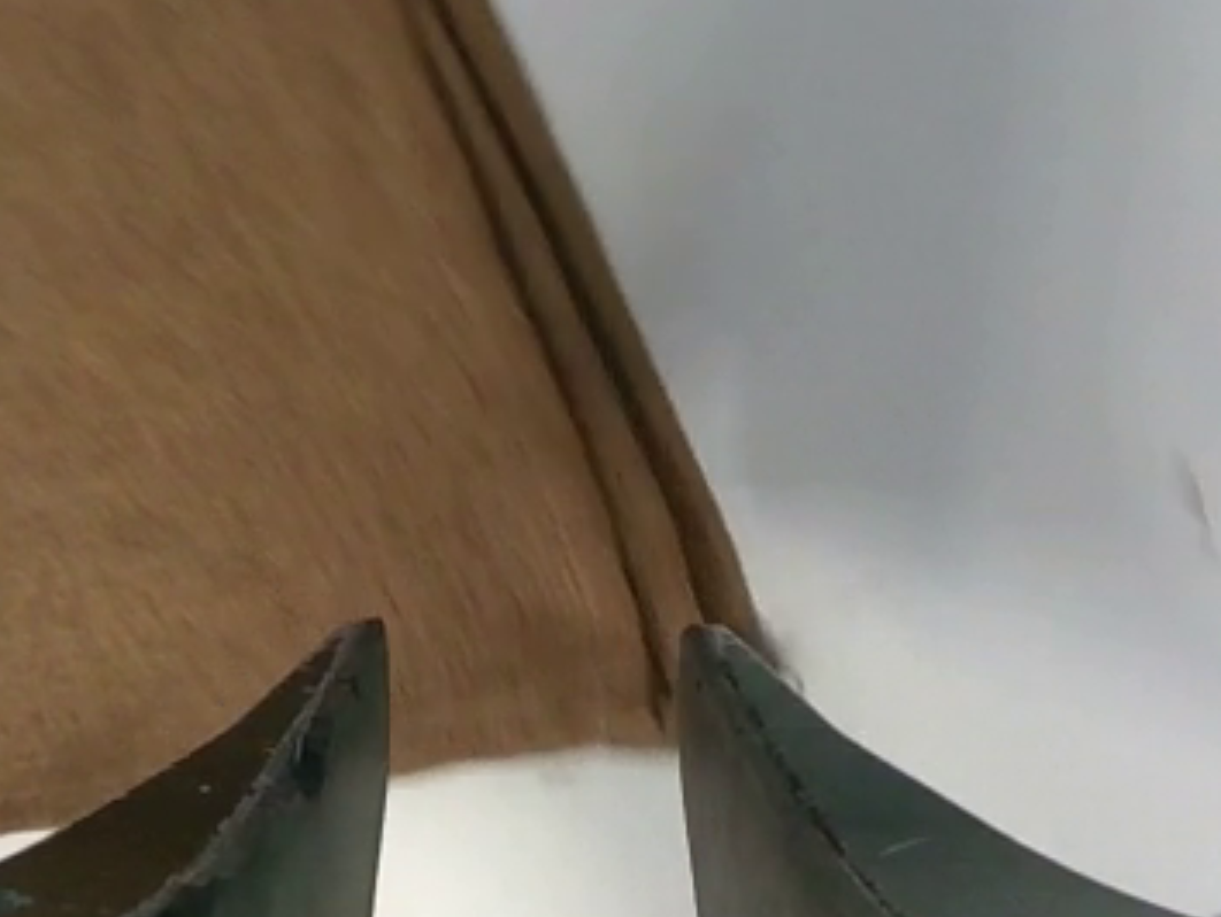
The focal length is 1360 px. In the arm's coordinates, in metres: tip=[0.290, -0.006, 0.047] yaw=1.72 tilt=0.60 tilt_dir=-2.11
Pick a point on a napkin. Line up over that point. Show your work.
Napkin: at (15, 246)
Going straight down, the gripper lands at: (675, 460)
Error right in the image ≈ -0.113 m
Error up in the image ≈ 0.013 m
Image right, in the arm's axes = (cos(yaw), sin(yaw)) = (cos(1.72), sin(1.72)) = (-0.149, 0.989)
Image up, in the arm's axes = (-sin(yaw), cos(yaw)) = (-0.989, -0.149)
Move = error right × image right + error up × image up = -0.113 × (-0.149, 0.989) + 0.013 × (-0.989, -0.149) = (0.004, -0.114) m
New position = tip + move = (0.290, -0.006) + (0.004, -0.114) = (0.294, -0.120) m
Distance to move = √(0.004² + (-0.114)²) = 0.114 m
Lined up before moving (within 0.02 m)? 0.114 ≥ 0.02, so no
